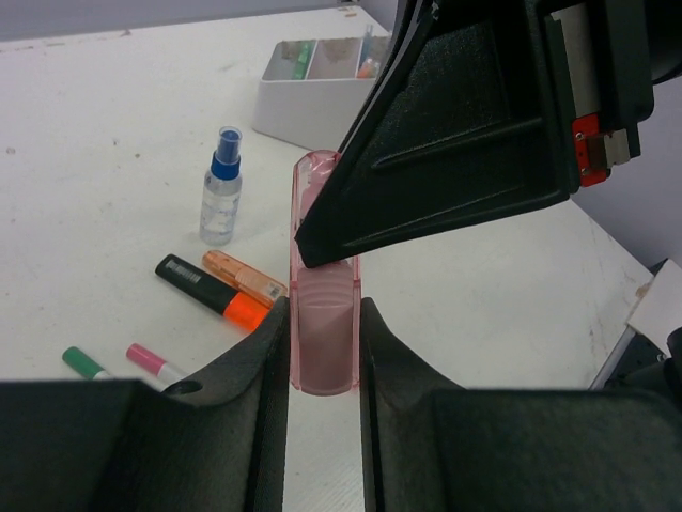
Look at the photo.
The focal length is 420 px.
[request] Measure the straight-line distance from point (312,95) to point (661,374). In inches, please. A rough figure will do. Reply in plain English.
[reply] Roughly 18 inches in a straight line.
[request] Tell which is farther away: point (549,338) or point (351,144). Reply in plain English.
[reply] My answer is point (549,338).
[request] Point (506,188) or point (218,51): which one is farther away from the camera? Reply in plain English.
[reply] Point (218,51) is further.
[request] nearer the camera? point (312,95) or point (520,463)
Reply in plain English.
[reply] The nearer one is point (520,463).
